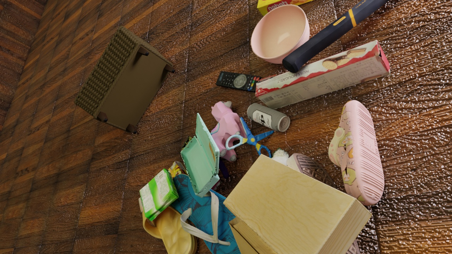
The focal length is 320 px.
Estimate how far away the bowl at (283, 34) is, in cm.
80.1
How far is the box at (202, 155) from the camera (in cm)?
78.9
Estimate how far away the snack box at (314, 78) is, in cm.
70.0
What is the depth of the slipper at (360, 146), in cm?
59.3
